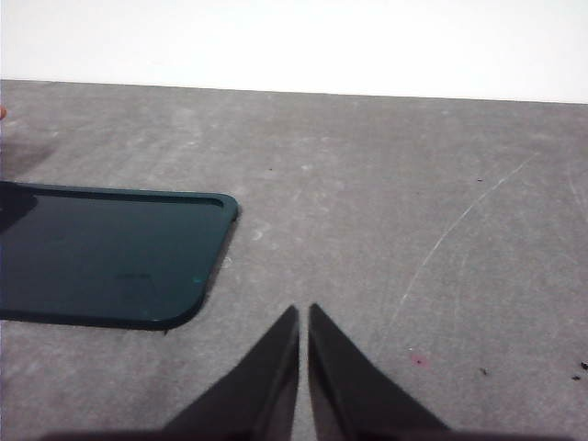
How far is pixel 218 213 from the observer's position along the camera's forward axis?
0.376 metres

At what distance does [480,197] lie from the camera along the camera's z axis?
41.0 centimetres

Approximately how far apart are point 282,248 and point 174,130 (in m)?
0.296

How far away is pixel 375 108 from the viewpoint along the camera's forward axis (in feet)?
2.064

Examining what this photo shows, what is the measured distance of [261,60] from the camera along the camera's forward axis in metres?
0.656

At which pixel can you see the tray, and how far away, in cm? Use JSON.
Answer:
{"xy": [102, 258], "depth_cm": 32.2}

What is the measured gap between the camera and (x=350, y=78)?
65.7 cm

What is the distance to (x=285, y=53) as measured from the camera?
2.124 ft

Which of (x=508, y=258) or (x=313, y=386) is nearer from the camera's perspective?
(x=313, y=386)

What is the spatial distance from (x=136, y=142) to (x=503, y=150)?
1.478ft

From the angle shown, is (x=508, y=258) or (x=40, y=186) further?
(x=40, y=186)

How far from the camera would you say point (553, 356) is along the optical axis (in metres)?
0.253

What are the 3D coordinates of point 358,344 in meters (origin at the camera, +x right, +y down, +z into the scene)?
(0.036, 0.078, 0.259)

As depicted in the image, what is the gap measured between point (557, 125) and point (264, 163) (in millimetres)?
418

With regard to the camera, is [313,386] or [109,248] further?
[109,248]

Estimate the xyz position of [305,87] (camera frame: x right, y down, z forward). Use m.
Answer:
(0.007, -0.214, 0.673)

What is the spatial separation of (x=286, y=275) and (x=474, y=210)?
0.646ft

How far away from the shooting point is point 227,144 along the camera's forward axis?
512mm
